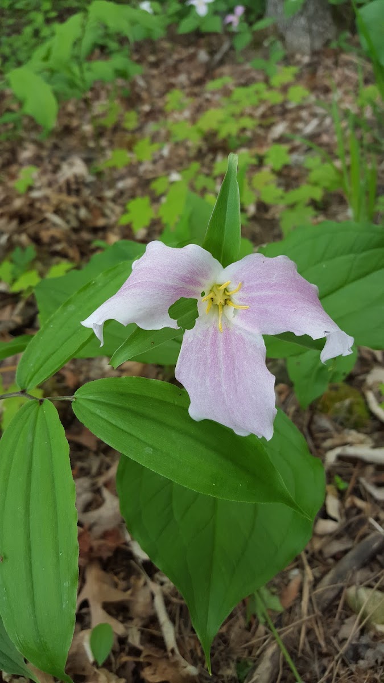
The true width of the twig at (169, 629) is 0.6 centimeters.
Edge to edge, the broad green leaf at (221, 529) spans 6.9 centimeters.
The breadth of the trillium flower at (224, 325) is about 7.4 centimeters.
The trillium flower at (224, 325) lies at a distance from the broad green leaf at (221, 529) of about 7.9 centimeters.
